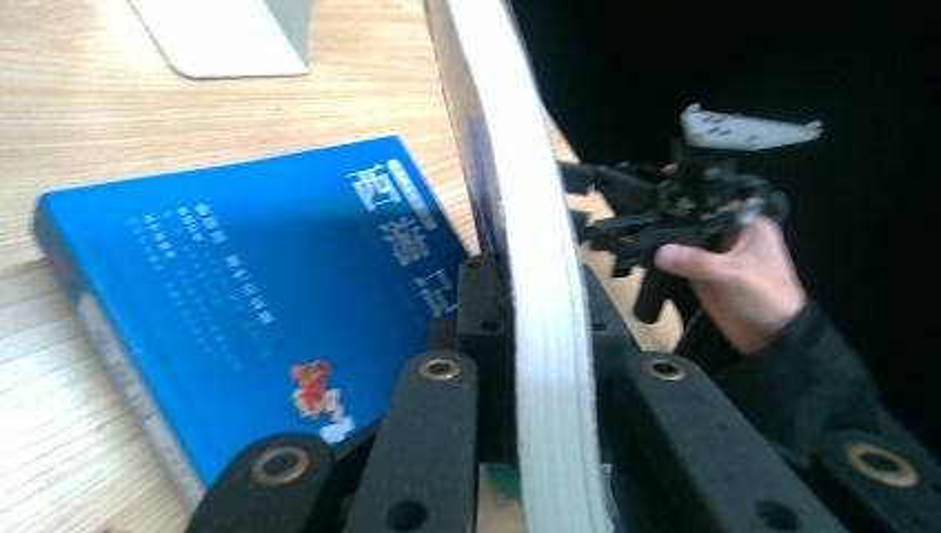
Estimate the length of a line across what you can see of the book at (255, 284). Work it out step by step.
Physical size: about 17.3 cm
Edge pixels: (104, 365), (429, 191)
Apparent size = sqrt((429 - 104)^2 + (365 - 191)^2) = 369 px
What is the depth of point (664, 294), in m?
0.386
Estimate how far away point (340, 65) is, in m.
0.351
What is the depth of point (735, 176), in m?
0.307
